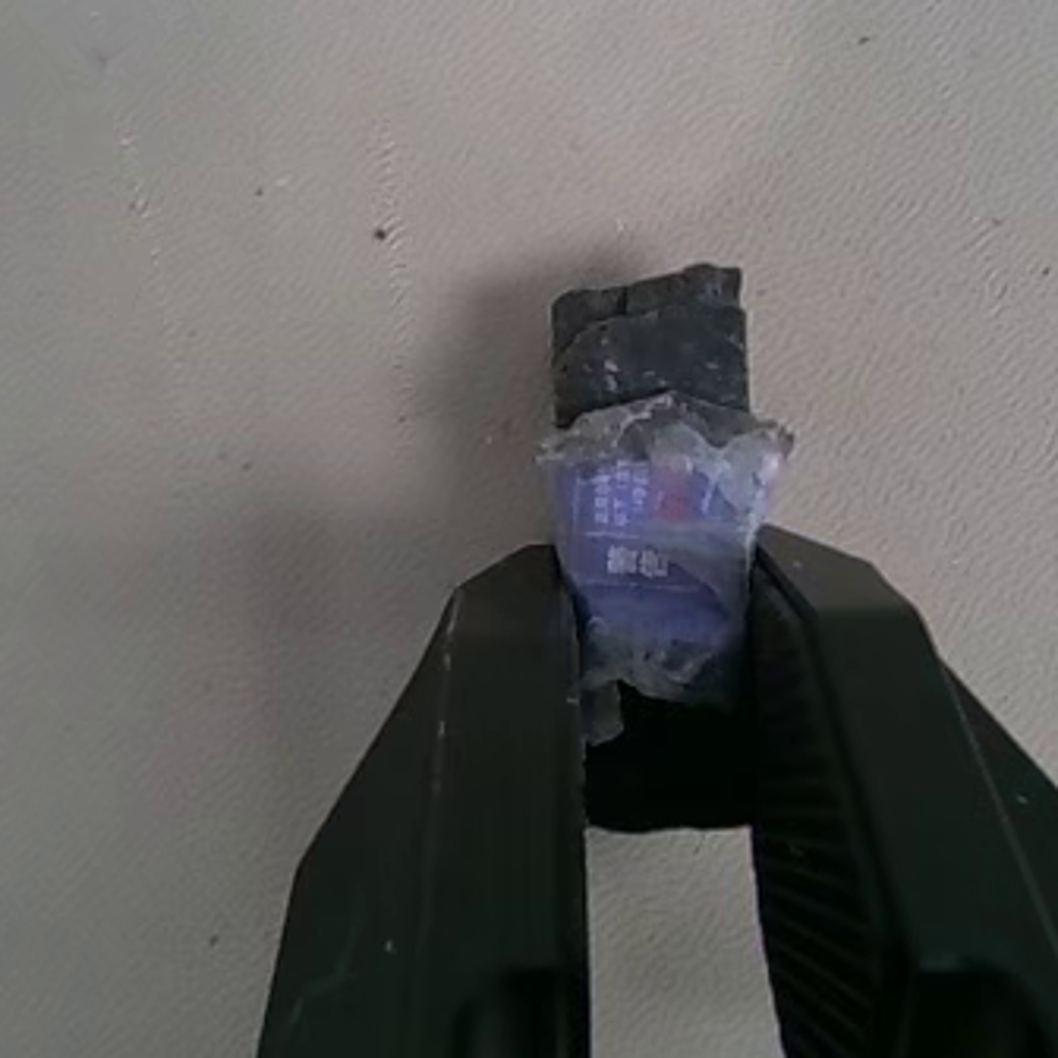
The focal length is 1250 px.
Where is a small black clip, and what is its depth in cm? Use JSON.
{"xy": [653, 379], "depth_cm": 9.5}
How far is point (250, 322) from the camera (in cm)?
11.3
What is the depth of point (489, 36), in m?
0.116
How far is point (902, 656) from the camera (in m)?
0.074
